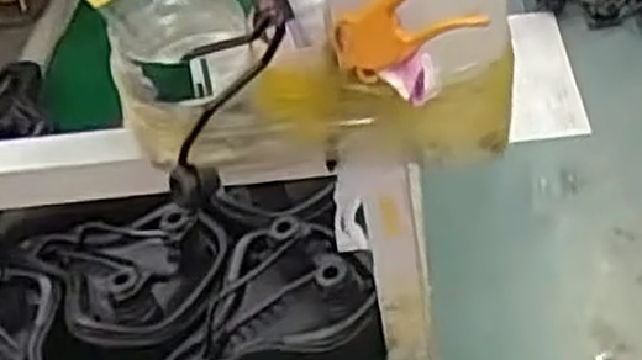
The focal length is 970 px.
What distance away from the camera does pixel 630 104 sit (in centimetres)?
122.0

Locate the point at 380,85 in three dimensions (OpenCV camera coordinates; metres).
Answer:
(0.046, -0.071, 0.733)

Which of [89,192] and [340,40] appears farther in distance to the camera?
[89,192]

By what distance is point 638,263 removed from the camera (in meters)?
1.041

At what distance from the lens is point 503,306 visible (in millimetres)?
1014

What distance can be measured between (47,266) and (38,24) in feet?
2.370

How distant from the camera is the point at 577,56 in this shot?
130.5 cm

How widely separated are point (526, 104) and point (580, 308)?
1.135 ft

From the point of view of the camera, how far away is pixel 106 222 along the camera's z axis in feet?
3.662

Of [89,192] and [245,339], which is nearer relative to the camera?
[89,192]

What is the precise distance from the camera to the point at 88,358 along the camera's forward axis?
1.083 m

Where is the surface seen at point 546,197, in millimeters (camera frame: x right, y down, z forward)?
(266, 23, 1128)

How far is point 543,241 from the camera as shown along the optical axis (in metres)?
1.078

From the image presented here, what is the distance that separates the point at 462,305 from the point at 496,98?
308mm

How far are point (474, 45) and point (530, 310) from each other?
14.99 inches

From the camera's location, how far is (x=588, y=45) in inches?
52.49

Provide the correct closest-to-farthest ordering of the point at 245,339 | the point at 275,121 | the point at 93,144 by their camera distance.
1. the point at 275,121
2. the point at 93,144
3. the point at 245,339

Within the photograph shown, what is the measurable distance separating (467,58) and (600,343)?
38.1 cm

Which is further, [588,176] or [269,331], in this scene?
[588,176]

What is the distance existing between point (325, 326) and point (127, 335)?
20.4 centimetres

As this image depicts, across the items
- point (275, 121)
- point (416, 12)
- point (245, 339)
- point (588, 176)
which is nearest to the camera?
point (416, 12)

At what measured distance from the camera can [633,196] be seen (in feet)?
3.644

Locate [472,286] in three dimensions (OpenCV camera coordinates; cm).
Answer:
(16.2, 11.4, 103.3)
